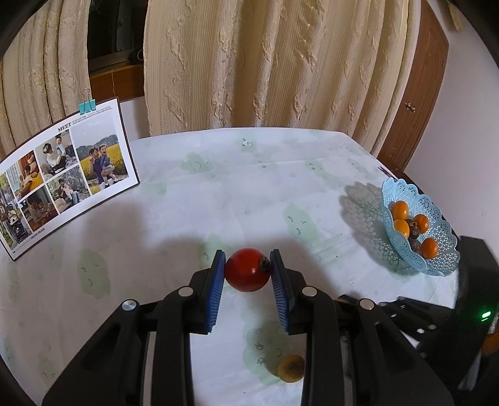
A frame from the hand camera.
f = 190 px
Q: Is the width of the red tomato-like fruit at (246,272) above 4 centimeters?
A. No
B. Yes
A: A.
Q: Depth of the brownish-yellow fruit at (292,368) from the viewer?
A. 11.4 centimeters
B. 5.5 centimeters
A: A.
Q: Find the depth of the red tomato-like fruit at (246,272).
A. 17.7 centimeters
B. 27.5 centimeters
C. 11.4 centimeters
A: C.
